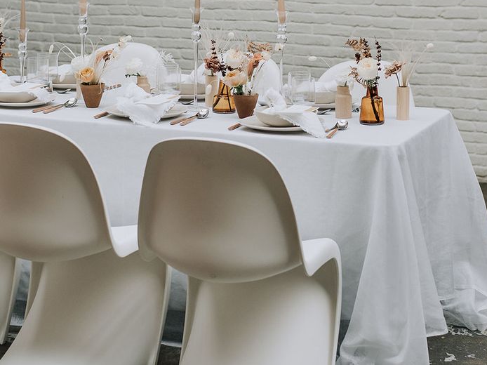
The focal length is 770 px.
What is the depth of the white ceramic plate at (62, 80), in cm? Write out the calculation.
Edge pixels: (52, 80), (76, 80)
Real span ≈ 10.0 cm
Span in the image = 76 - 52 = 24 px
Distance from the camera = focal length × real span / span in the image = 770 × 10.0 / 24 = 320.8 cm
